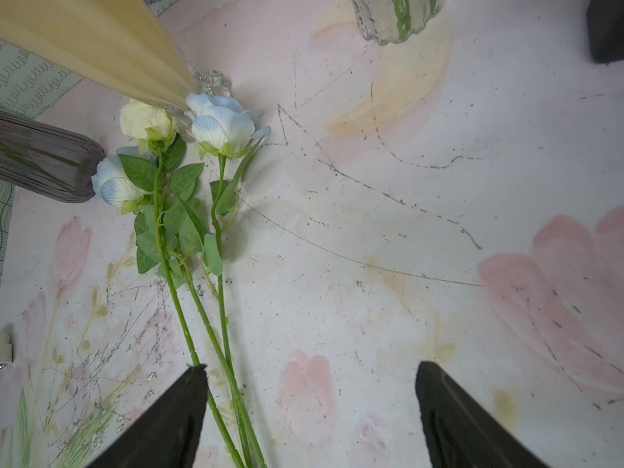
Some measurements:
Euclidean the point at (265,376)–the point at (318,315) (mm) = 76
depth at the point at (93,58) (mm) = 210
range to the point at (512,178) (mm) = 187
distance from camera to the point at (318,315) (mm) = 231
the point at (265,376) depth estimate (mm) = 244
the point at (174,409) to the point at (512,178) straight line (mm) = 230
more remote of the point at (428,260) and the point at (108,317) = point at (108,317)
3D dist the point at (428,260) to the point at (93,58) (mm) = 310
